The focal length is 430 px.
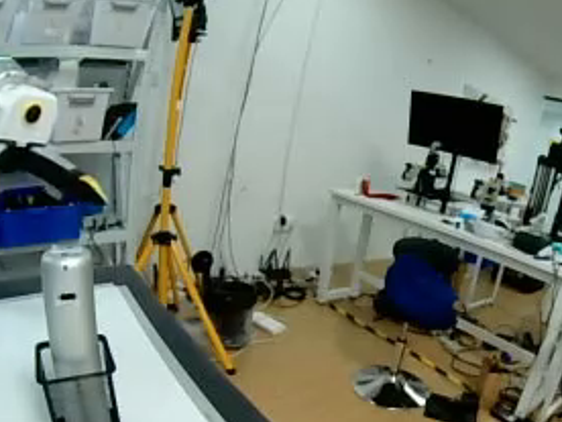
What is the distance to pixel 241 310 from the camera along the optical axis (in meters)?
2.06

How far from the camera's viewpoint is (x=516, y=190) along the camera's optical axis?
435.7cm

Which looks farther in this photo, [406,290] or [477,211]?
[477,211]

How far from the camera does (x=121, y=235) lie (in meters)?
1.98

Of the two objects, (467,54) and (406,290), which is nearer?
(406,290)

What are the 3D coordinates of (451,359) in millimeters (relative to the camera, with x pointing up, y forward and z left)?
(-825, 2156, -937)

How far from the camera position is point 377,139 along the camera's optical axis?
355.0 centimetres

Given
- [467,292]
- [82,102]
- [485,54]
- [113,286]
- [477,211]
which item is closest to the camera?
[113,286]

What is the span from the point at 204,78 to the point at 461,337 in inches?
91.30

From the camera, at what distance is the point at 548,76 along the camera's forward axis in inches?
193.87

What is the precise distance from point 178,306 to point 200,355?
1847mm

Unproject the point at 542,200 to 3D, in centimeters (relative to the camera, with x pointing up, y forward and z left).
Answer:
(18.8, 366.0, -252.0)

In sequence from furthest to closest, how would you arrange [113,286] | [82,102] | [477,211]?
[477,211] → [82,102] → [113,286]

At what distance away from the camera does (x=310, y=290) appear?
117.72 inches

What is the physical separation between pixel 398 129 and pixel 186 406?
3531mm

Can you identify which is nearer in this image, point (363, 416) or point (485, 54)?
point (363, 416)

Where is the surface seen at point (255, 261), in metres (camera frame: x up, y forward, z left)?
(-0.361, 3.116, 0.187)

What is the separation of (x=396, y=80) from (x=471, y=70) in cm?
118.8

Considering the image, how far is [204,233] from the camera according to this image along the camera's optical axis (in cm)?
284.8

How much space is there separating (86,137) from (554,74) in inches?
214.04

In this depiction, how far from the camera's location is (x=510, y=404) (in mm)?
1657

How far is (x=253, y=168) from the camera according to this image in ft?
9.75

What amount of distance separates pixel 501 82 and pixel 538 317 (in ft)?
9.35
